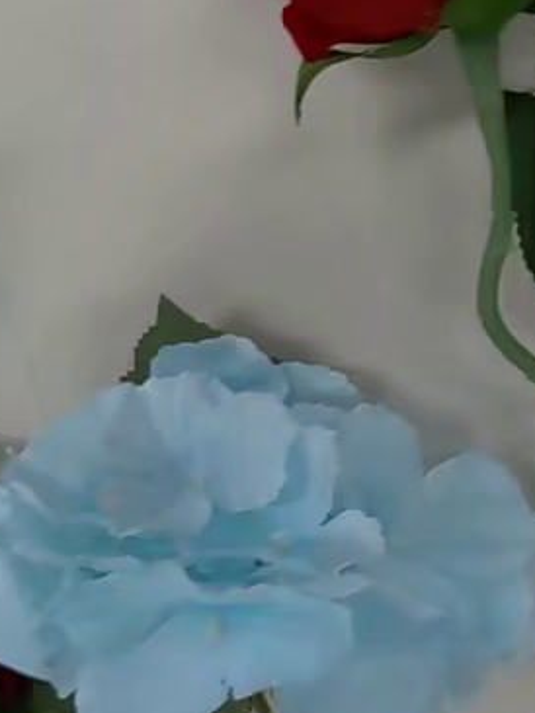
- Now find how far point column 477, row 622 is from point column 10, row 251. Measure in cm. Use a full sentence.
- distance from point column 10, row 251 to point column 477, row 622 is roughly 17.6 cm
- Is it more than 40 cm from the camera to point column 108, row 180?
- Nope
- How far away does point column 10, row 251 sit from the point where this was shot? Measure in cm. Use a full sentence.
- The distance from the camera to point column 10, row 251 is 24.5 cm.
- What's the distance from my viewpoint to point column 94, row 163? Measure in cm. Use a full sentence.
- Point column 94, row 163 appears at a camera distance of 22.3 cm.
